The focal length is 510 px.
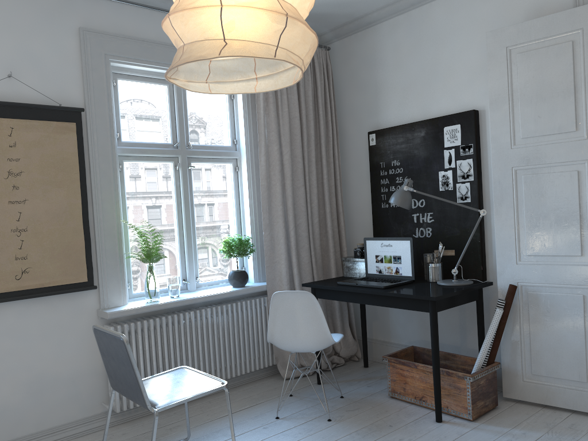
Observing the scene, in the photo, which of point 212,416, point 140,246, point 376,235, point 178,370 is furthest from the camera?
point 376,235

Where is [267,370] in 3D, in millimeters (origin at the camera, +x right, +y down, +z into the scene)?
(-210, 1127, 4092)

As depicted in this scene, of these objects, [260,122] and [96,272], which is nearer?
[96,272]

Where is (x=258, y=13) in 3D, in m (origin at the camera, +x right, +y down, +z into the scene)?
(-0.07, -0.41, 0.96)

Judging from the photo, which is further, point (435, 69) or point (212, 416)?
point (435, 69)

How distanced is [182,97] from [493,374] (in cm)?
284

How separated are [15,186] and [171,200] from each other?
1.07 metres

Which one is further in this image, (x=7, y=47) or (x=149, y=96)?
(x=149, y=96)

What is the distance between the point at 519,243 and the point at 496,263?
32cm

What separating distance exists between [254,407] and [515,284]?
1.87 meters

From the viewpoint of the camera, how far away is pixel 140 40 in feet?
11.3

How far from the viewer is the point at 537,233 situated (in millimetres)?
3082

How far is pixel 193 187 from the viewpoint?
12.6 ft

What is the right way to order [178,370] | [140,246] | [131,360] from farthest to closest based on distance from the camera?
[140,246], [178,370], [131,360]

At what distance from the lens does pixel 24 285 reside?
9.69 ft

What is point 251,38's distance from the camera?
3.22 ft

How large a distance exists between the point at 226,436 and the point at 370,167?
231 centimetres

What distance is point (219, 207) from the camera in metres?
4.00

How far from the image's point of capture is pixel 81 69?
321 cm

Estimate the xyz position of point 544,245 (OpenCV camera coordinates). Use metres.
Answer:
(1.51, 0.09, 3.06)

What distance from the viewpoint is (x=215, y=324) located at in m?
3.65

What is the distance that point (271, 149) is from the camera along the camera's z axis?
3904mm

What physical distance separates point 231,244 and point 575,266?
2.28 metres
